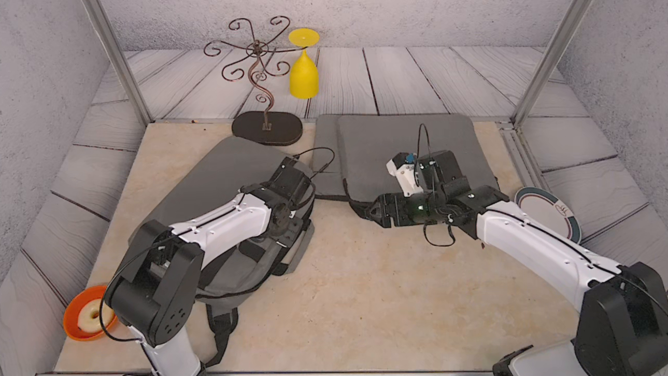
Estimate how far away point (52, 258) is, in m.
0.816
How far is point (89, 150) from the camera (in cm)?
95.3
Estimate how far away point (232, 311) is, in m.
0.852
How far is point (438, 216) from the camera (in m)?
0.708
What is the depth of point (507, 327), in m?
0.840
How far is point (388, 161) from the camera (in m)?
0.818
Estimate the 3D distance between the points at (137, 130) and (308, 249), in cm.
67.9
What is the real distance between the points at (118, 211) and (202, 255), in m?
0.678
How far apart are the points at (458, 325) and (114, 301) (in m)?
0.688
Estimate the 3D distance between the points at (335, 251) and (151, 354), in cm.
48.9
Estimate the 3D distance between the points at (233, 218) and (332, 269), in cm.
41.6
